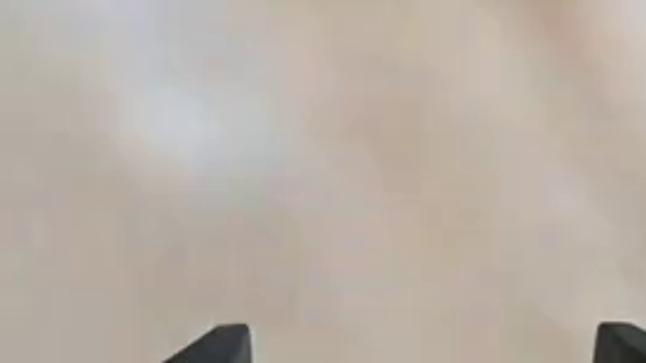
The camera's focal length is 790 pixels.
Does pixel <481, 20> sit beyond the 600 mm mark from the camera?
no
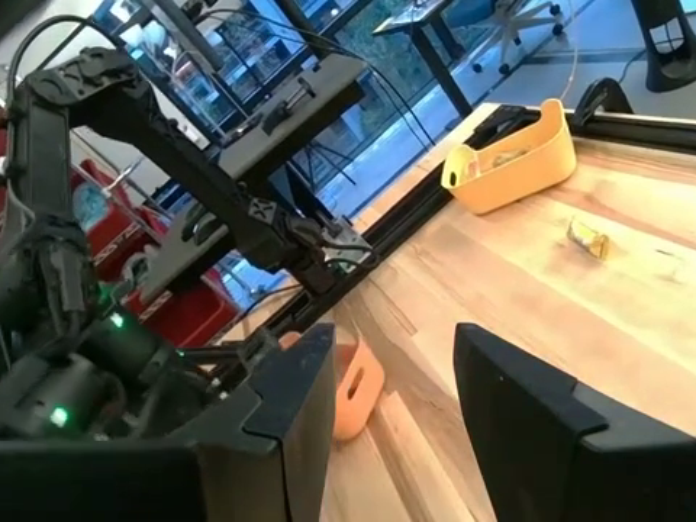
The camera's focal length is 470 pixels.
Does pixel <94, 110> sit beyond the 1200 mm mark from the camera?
no
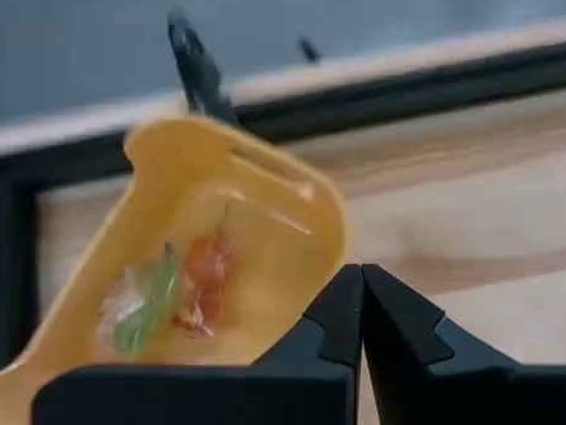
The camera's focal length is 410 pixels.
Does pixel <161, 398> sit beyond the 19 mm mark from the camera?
yes
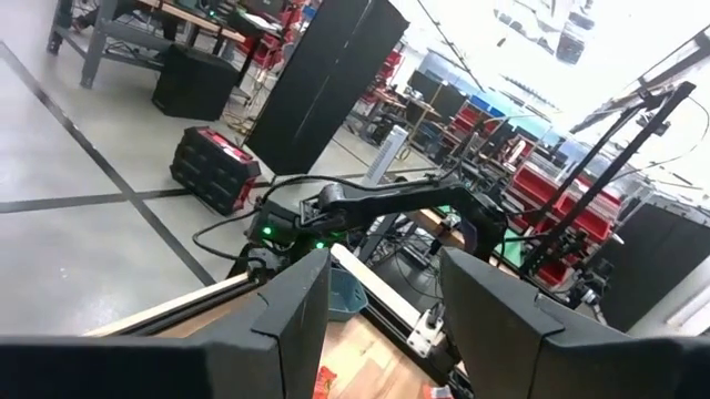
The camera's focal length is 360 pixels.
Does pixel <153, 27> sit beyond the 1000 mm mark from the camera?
yes
